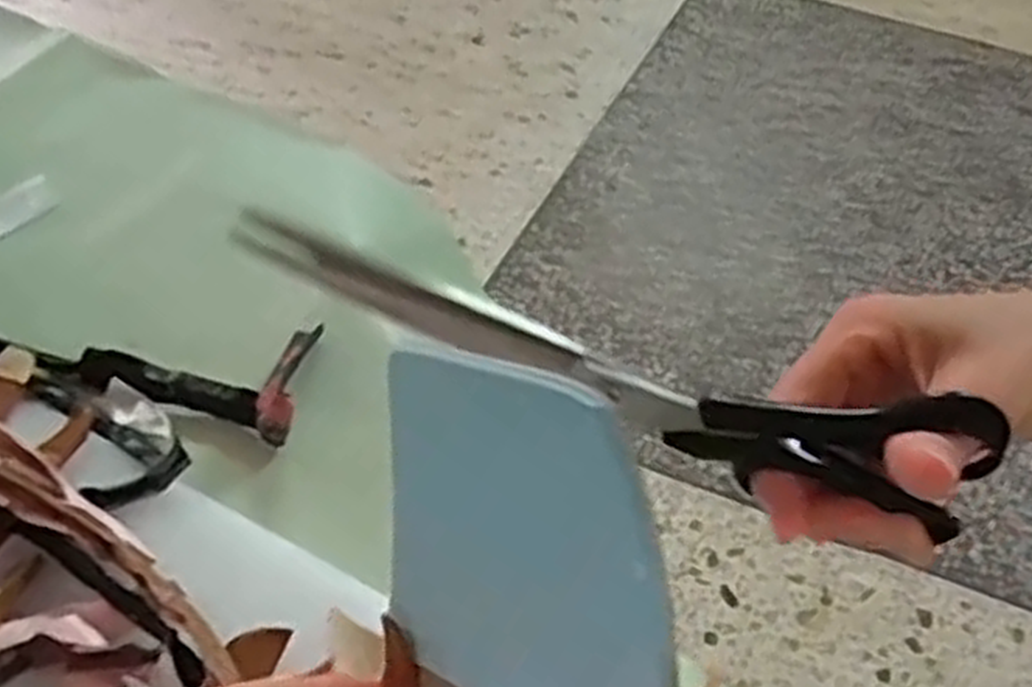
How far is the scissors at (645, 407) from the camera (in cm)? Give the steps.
Edge pixels: (233, 234), (1002, 463)
True size parallel to the image plane ≈ 21.8 cm
Apparent size = √((1002 - 233)² + (463 - 234)²) = 802 px
Focal length ≈ 1030 px
Distance from the camera = focal length · true size / apparent size = 1030 · 21.8 / 802 = 28.0 cm
